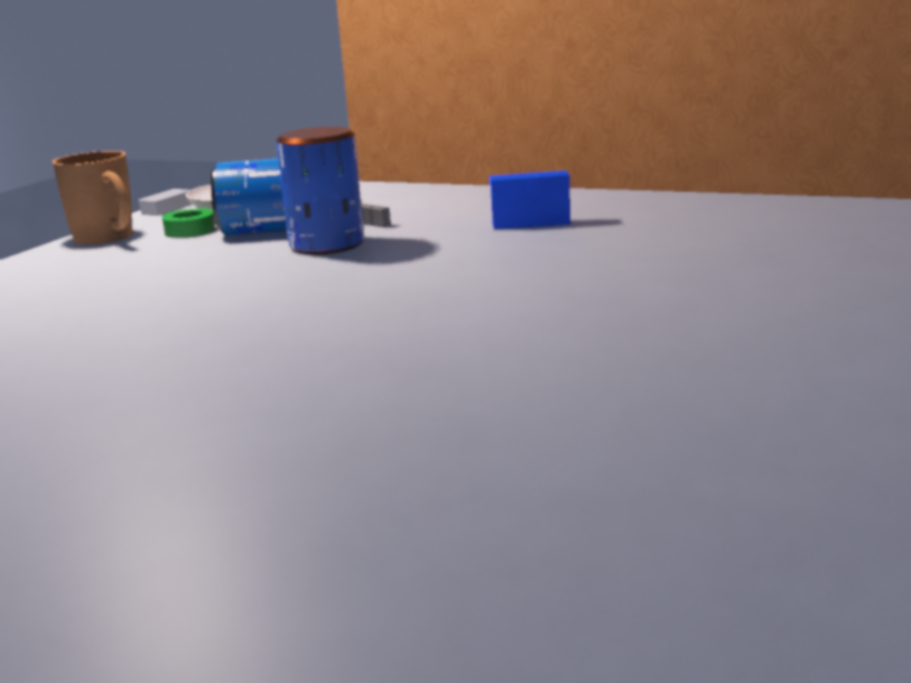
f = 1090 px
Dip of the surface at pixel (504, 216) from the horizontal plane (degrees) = 90
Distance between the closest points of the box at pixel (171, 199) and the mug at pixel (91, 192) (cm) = 5.7
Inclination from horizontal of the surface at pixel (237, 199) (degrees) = 81
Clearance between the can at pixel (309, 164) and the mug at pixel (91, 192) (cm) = 16.6
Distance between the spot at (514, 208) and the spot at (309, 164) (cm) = 20.6
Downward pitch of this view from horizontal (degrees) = 20
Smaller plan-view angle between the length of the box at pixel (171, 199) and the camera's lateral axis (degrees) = 60
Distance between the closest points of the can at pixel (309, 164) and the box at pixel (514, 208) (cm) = 12.6
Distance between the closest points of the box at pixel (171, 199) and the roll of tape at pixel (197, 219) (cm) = 7.4
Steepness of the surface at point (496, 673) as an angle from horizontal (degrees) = 0
